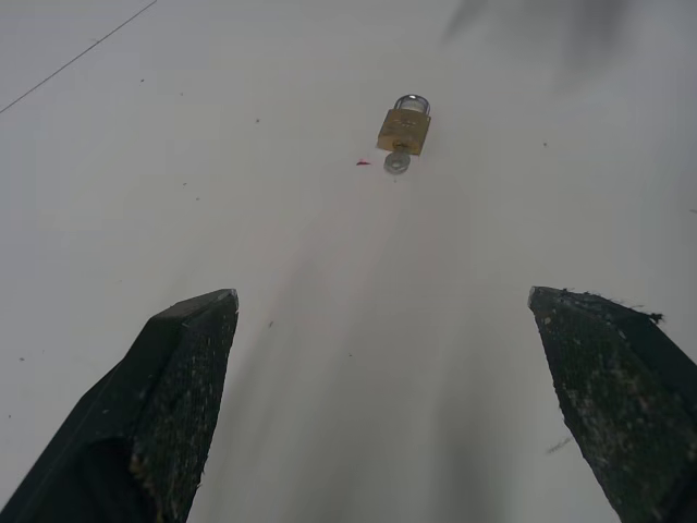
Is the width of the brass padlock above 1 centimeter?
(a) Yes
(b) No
(a) Yes
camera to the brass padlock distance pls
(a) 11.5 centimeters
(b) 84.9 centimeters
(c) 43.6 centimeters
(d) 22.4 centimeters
(d) 22.4 centimeters
